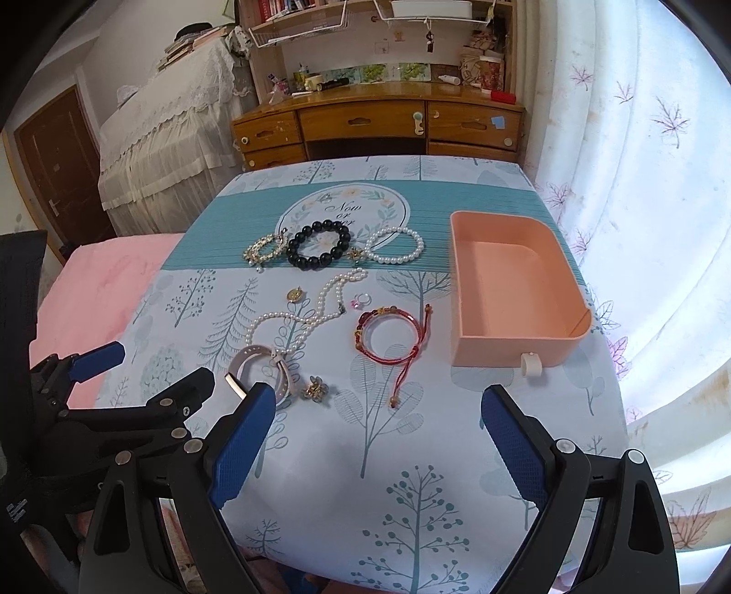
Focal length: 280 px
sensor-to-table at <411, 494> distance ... 18.1 centimetres.
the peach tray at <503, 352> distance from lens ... 21.5 centimetres.
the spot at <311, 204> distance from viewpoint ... 43.5 centimetres.
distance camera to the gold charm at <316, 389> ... 23.2 centimetres.
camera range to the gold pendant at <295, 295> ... 30.6 centimetres.
